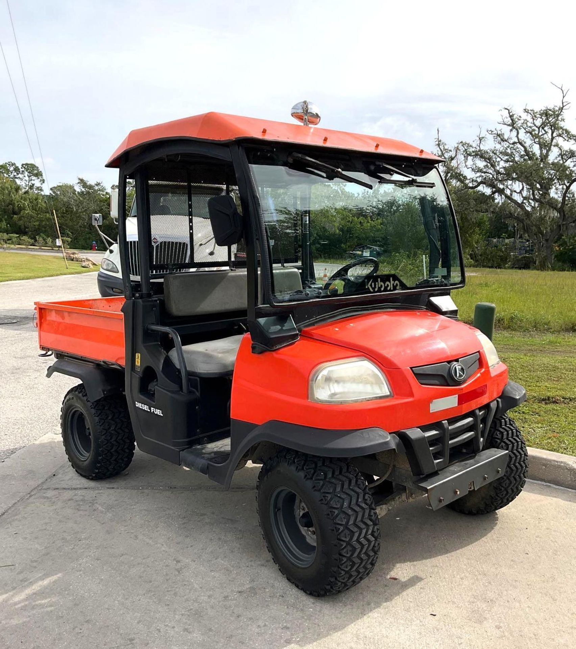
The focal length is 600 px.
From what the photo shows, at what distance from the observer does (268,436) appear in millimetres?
2869

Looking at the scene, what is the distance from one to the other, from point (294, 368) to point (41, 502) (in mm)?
2314

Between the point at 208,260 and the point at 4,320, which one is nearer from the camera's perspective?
the point at 208,260

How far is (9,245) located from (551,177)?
4013cm

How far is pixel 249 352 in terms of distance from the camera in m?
3.11

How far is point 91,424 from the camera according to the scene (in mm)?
4246

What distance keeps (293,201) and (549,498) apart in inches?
99.4

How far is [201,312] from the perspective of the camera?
160 inches

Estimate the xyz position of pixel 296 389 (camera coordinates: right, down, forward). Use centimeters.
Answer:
(4, 30, 283)

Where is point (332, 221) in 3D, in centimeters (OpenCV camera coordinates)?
(25, -57, 333)

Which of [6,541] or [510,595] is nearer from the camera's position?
[510,595]

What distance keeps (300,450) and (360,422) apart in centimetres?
30

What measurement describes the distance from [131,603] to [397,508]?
1.72 metres

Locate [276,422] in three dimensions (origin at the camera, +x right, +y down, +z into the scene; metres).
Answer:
(-0.05, 0.47, 2.88)

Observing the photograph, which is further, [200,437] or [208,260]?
[208,260]

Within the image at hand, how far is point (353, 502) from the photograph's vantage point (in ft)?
9.07

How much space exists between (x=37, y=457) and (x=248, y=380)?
8.89ft

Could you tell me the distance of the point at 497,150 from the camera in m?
43.4

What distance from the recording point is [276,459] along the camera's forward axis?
298 centimetres

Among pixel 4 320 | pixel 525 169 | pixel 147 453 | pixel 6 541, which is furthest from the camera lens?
pixel 525 169

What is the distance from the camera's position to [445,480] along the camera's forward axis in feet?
9.24

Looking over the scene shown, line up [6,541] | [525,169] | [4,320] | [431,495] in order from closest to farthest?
1. [431,495]
2. [6,541]
3. [4,320]
4. [525,169]

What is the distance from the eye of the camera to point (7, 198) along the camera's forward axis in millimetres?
53062
